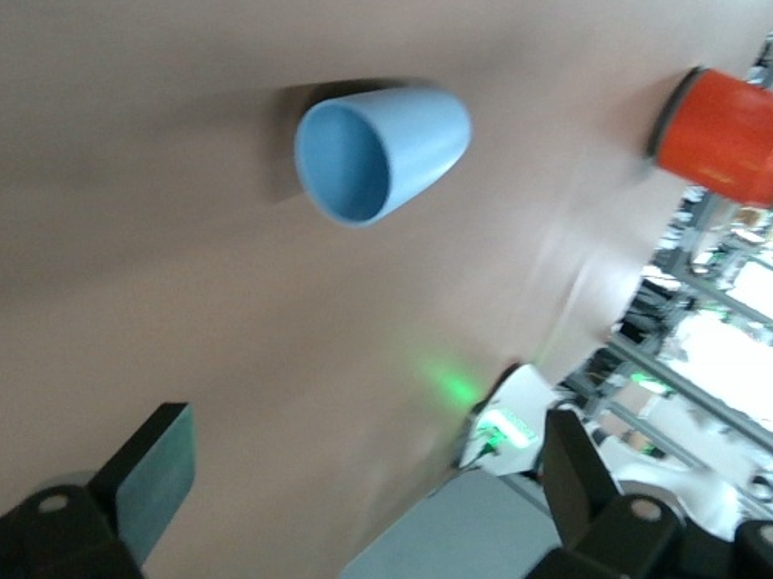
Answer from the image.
[request] In the real world, how wide is the light-blue cup at column 368, row 156? I need it in millimetres. Tell me briefly.
[reply] That'd be about 71 millimetres.
[request] Is the light-blue cup at column 368, row 156 farther from the camera than the orange can at column 735, row 139, or is it the other way around? Tell me briefly.
[reply] The orange can.
[request] Let me know the length of the light-blue cup at column 368, row 156. I need it in millimetres. Tell me briefly.
[reply] It's 119 millimetres long.
